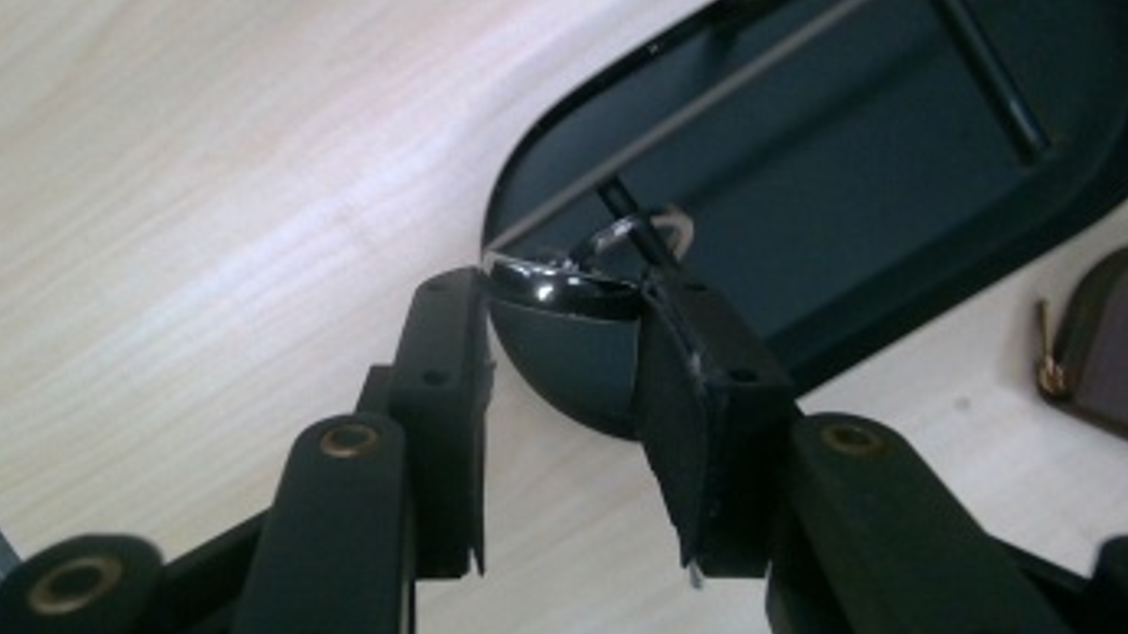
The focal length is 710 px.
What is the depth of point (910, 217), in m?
0.301
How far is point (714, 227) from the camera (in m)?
0.304
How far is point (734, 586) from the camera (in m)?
0.321
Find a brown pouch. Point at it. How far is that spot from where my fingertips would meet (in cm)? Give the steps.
Where the fingertips would meet: pixel (554, 328), depth ≈ 11.4 cm
Brown pouch: pixel (1113, 370), depth ≈ 28.2 cm
Forward = object depth − fingertip depth = 28.2 − 11.4 = 16.8 cm
Right of the fingertips ≈ 23.8 cm
Down from the fingertips ≈ 2.8 cm
Distance = √(forward² + right² + down²) = √(16.8² + 23.8² + 2.8²) = 29.3 cm
